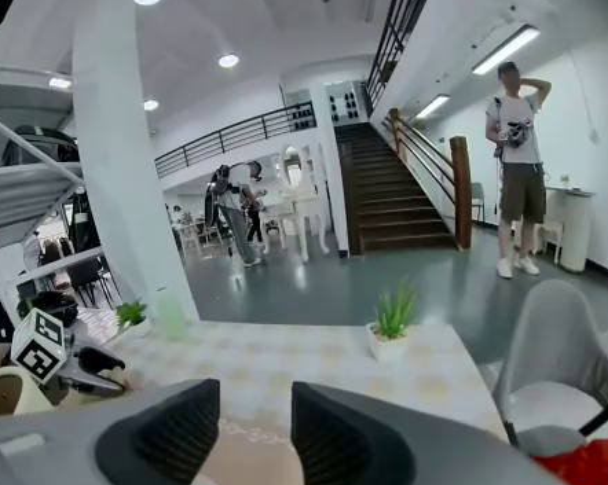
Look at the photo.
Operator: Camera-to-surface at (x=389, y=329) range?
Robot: The surface at (x=389, y=329) sits about 27.6 cm away.
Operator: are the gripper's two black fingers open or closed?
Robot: they're open, with a gap between them.
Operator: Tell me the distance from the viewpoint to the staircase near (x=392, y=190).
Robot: Roughly 334.8 cm.
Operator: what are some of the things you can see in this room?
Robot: people, stairs, potted plants, a table, chairs, a mirror
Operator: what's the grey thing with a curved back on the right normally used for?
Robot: sitting on
